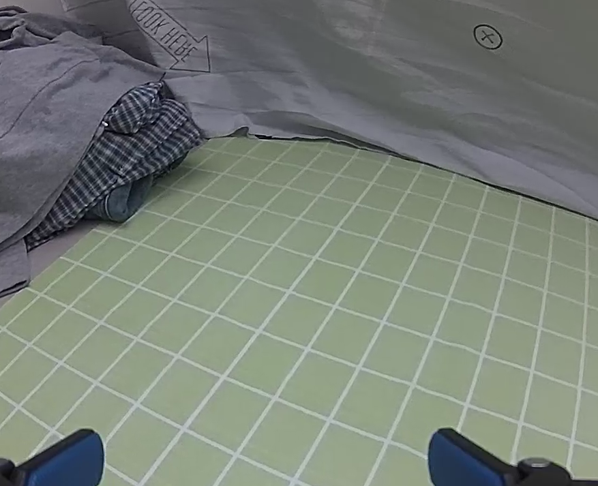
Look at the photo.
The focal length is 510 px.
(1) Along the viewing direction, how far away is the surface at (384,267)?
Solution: 40.6 cm
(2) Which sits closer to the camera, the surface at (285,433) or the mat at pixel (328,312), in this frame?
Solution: the surface at (285,433)
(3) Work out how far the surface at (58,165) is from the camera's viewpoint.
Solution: 43.4 cm
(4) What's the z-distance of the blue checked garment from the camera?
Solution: 46.5 cm
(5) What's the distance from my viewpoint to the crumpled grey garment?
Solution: 41.3 cm
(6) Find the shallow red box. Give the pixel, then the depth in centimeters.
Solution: not visible
